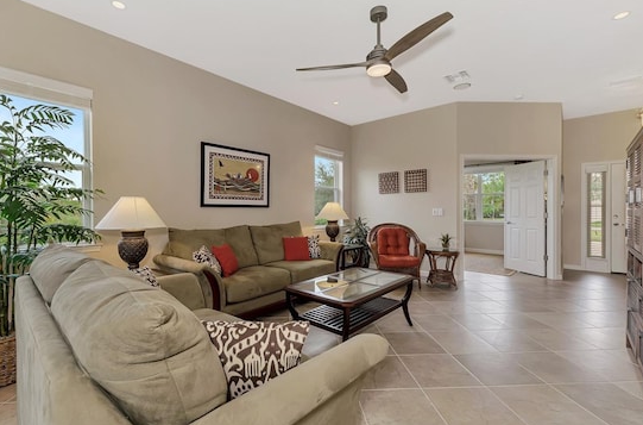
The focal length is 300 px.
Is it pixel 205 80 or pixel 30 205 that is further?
pixel 205 80

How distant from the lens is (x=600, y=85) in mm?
4241

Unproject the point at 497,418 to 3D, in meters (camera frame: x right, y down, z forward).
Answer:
(0.98, 1.16, 1.80)

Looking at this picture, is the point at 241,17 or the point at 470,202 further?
the point at 470,202

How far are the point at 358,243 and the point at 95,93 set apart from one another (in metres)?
4.14

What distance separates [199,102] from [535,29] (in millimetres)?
3477

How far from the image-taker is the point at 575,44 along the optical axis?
124 inches

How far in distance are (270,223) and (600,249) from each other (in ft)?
19.1

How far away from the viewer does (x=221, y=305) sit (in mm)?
2668

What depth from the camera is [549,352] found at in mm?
2602

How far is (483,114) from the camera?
486 cm

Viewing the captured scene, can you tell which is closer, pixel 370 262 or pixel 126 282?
pixel 126 282

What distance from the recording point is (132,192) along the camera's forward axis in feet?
9.61

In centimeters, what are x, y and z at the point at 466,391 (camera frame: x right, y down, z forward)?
(92, 115, 205)

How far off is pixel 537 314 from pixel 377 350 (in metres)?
3.15

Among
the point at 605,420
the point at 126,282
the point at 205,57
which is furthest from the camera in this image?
the point at 205,57

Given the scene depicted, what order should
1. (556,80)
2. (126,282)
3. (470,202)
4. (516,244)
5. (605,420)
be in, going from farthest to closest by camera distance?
(470,202) > (516,244) > (556,80) > (605,420) > (126,282)

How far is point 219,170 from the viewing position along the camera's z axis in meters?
3.69

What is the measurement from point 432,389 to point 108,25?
394 cm

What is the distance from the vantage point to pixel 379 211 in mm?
5723

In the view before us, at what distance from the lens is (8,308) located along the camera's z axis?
6.65 feet

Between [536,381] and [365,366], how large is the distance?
1764mm

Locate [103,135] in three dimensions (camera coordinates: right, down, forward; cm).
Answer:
(-209, -74, 269)
